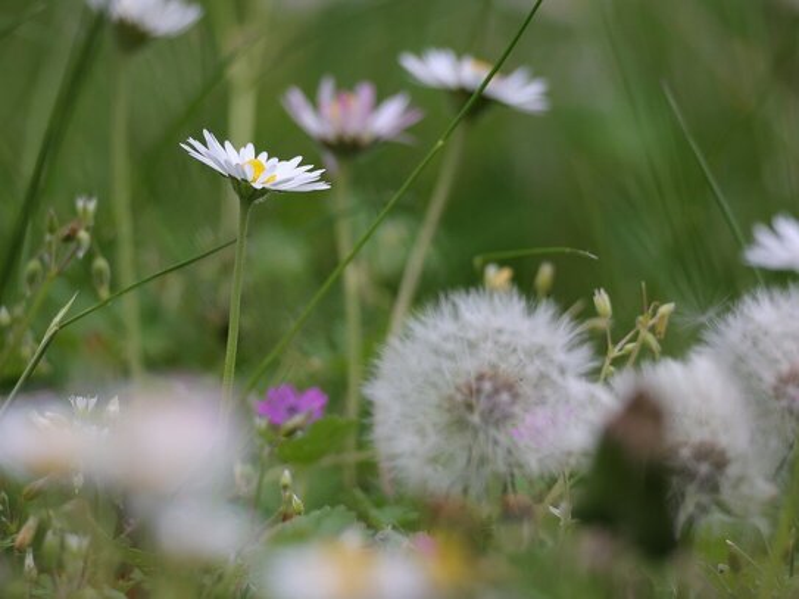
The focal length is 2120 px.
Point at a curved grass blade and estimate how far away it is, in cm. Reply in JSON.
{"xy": [708, 174], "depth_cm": 40.5}
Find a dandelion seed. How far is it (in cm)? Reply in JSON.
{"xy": [483, 393], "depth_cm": 34.3}
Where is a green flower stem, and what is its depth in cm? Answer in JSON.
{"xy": [125, 220], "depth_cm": 44.8}
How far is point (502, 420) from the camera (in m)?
0.342
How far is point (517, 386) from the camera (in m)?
0.346
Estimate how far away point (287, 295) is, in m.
0.512
